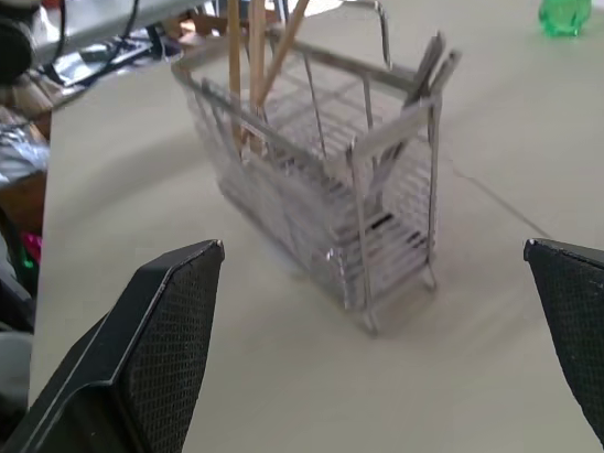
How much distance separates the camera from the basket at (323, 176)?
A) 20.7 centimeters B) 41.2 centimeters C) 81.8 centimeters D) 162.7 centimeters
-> A)
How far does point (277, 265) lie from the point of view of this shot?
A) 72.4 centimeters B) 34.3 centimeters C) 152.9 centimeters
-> B)
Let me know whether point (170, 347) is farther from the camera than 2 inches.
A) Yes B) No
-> A)
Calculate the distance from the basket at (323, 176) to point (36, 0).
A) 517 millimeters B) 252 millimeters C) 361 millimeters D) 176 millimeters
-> C)
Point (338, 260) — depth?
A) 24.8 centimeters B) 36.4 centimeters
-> A)
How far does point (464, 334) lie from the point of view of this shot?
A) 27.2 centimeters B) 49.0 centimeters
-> A)
